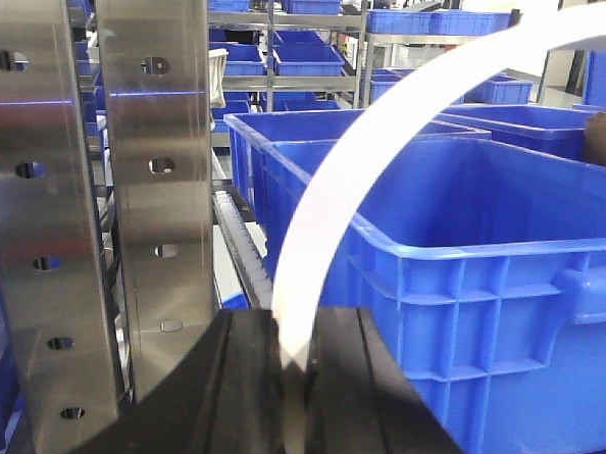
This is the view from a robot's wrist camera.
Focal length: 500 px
> Taking depth into account, what's the distance between the curved white PVC pipe located at 348,180 and the large blue plastic bin located at 481,281? Answer in a sentence.
I get 7.7 inches.
> What's the range from the camera to the large blue plastic bin located at 481,281? Answer in a sentence.
It's roughly 10.9 inches from the lens.
> the depth at the curved white PVC pipe located at 348,180? Tell me briefly.
Somewhere near 4.1 inches.
> The point at 270,181 and the point at 390,355: which is further from the camera? Answer in a sentence.
The point at 270,181 is farther.
